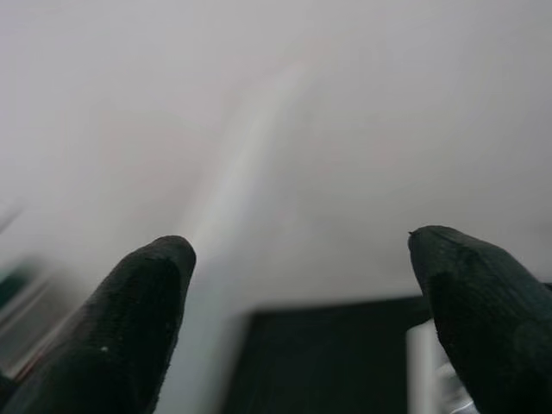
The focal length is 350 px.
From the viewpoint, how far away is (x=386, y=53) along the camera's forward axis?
44.5 centimetres

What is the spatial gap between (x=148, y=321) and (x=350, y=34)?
1.515ft

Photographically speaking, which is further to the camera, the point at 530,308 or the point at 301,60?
the point at 301,60

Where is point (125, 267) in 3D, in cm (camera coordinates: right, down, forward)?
(-3.4, 1.4, 7.5)

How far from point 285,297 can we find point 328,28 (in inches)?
21.22

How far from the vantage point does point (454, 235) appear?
8.1cm

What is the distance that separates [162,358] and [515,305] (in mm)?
67

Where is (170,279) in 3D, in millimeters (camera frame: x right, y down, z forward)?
(-26, 17, 79)

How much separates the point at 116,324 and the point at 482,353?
0.223ft

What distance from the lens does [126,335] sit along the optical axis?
6.1 centimetres

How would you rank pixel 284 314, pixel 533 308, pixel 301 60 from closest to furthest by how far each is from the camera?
pixel 533 308 < pixel 301 60 < pixel 284 314

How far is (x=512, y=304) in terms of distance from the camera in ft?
0.206

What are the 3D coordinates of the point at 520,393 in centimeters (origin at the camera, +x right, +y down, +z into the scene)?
(4.0, 3.2, 5.9)

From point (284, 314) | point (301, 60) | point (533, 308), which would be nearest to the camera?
point (533, 308)

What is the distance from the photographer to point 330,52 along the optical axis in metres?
0.466

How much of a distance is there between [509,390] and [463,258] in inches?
0.97

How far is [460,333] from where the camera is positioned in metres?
0.074

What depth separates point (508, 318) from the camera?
0.062m

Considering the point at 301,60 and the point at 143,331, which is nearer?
the point at 143,331

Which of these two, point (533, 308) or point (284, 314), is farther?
point (284, 314)

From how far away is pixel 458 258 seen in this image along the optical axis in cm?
7.5

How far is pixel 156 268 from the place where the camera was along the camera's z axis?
0.253 ft
